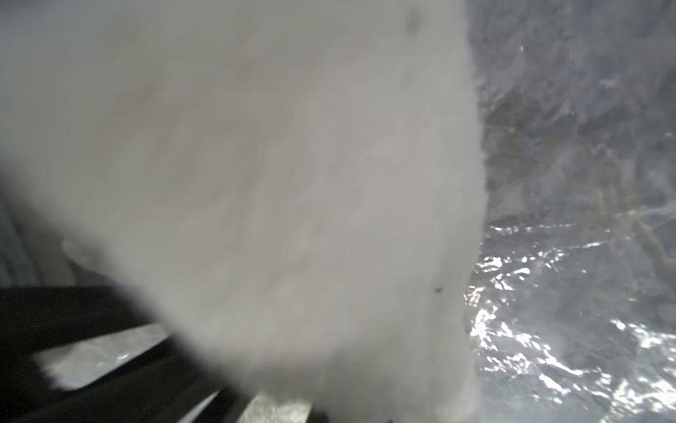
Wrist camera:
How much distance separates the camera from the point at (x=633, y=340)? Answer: Approx. 5 inches.
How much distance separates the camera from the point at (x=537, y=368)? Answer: Approx. 5 inches.
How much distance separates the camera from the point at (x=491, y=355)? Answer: Approx. 5 inches.
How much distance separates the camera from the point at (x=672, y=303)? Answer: Approx. 5 inches.
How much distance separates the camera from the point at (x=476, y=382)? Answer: Approx. 5 inches.
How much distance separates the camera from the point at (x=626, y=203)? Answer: Approx. 5 inches.
